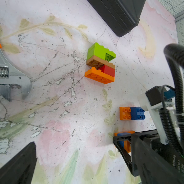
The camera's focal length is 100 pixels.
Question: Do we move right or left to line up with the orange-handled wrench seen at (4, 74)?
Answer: left

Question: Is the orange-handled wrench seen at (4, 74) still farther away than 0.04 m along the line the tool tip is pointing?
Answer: Yes

